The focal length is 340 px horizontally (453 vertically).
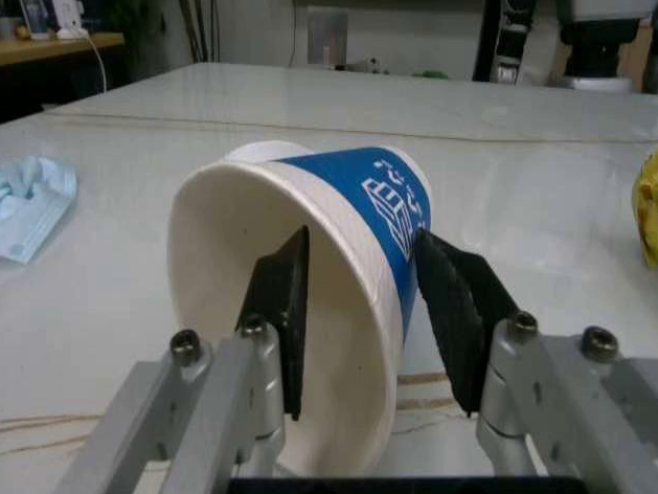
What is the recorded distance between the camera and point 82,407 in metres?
0.138

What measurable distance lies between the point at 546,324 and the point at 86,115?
0.530m

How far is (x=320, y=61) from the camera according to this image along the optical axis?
1.724 meters

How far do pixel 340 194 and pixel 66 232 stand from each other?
227mm

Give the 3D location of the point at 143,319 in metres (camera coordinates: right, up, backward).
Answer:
(-0.096, -0.028, -0.175)

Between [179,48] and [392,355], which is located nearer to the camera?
[392,355]

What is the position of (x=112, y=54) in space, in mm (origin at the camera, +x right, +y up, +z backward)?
(-891, 593, -1385)

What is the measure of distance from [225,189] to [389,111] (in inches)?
15.79

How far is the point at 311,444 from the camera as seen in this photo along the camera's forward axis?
4.92 inches

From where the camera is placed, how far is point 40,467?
122 mm

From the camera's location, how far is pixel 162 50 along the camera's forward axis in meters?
2.521

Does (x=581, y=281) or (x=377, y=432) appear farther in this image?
(x=581, y=281)

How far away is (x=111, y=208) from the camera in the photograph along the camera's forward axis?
0.851ft

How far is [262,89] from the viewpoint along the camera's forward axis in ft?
1.830

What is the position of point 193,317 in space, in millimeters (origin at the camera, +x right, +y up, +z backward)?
(-52, -20, -131)

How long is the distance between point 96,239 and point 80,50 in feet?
4.489

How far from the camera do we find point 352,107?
48.5 centimetres

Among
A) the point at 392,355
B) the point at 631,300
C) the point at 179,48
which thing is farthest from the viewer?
the point at 179,48

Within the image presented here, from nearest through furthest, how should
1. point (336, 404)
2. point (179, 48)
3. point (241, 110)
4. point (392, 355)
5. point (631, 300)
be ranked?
1. point (392, 355)
2. point (336, 404)
3. point (631, 300)
4. point (241, 110)
5. point (179, 48)

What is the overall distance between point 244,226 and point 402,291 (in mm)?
60

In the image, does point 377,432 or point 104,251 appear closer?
point 377,432

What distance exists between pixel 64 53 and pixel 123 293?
139.2 cm

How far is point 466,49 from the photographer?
202.1 centimetres
